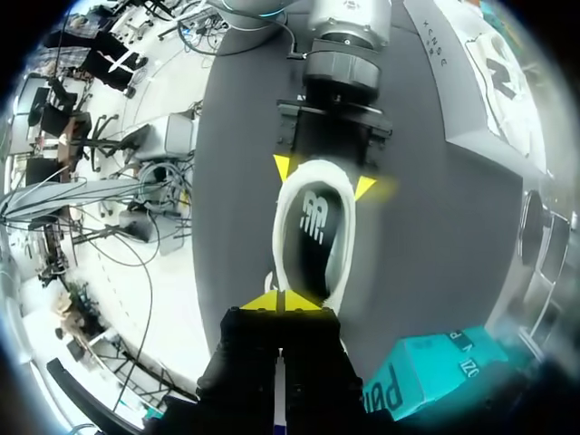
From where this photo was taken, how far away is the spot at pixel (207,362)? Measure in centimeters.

147.8 cm or so.

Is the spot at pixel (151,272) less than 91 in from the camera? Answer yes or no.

Yes

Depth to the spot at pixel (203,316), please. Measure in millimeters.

Estimated at 333 mm.

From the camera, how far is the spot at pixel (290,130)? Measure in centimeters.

That's 20.5 cm.

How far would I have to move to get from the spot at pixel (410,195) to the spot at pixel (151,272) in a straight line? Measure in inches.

73.3 in or so.

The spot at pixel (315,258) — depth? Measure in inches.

9.0 in.

